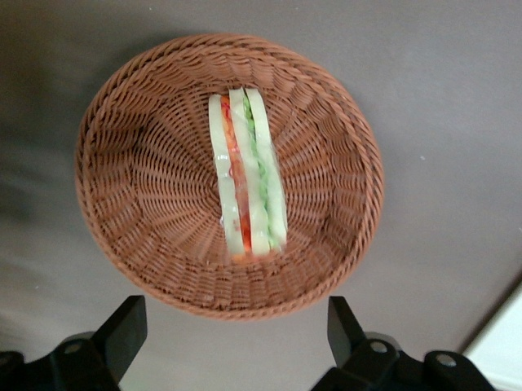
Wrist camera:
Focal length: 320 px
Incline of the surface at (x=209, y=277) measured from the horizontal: 55 degrees
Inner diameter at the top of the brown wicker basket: 273 millimeters
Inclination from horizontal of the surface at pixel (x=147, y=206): 6 degrees
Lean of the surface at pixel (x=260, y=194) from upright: 67 degrees
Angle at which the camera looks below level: 66 degrees
